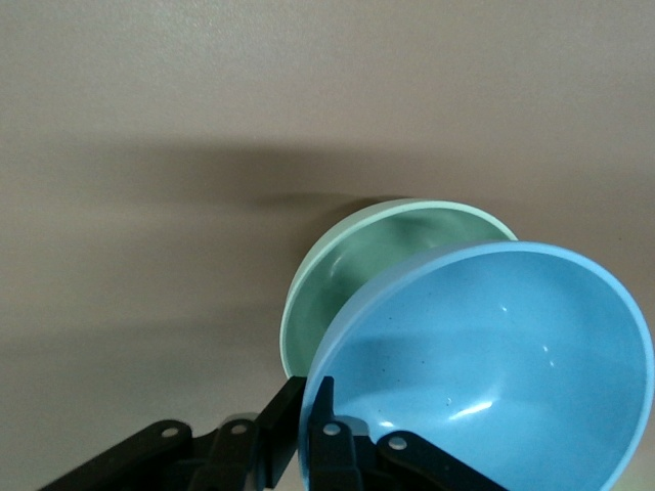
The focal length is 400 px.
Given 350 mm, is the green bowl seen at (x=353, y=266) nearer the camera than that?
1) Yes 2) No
1)
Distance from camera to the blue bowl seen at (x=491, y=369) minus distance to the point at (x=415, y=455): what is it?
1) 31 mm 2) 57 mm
2)
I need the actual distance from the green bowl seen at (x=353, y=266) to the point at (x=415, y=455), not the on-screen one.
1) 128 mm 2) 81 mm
1)
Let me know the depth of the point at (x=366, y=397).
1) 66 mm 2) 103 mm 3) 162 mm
3)
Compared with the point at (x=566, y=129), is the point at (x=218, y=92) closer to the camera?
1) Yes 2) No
1)
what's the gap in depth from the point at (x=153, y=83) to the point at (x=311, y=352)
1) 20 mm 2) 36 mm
2)
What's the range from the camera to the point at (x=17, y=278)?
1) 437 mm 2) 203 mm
2)
